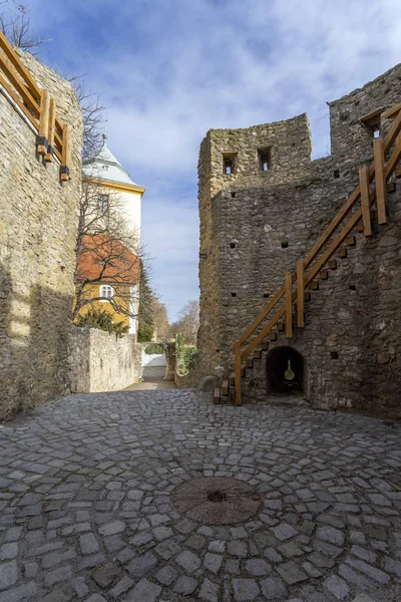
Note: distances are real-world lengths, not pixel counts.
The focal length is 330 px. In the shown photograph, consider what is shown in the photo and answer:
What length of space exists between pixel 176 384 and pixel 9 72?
56.6 feet

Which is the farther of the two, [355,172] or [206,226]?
[206,226]

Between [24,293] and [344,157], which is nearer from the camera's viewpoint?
[24,293]

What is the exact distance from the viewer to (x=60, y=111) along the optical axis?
7793 mm

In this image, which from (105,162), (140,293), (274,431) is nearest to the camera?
(274,431)

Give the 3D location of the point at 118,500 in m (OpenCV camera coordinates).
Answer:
(-0.71, 1.72, 2.84)

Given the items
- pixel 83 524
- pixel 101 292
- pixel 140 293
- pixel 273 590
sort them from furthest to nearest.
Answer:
1. pixel 101 292
2. pixel 140 293
3. pixel 83 524
4. pixel 273 590

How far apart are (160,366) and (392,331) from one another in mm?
24455

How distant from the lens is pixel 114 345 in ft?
53.2

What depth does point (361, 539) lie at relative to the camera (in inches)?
91.4

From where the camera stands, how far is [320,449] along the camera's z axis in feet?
13.5

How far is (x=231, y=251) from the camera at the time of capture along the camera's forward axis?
27.8ft

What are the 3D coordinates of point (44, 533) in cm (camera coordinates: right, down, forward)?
(-113, 168, 238)

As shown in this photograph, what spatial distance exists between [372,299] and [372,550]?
15.8 feet

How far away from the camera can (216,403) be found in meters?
6.96

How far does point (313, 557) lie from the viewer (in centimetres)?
213

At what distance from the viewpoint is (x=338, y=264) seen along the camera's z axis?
6.79 metres

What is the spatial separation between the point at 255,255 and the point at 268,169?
16.0 ft

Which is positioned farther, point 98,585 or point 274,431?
point 274,431

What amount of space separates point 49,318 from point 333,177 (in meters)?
7.27

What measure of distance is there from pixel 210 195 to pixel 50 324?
6231mm

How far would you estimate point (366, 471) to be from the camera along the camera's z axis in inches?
136

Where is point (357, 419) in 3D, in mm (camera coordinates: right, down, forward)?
(2708, 2050, 5668)
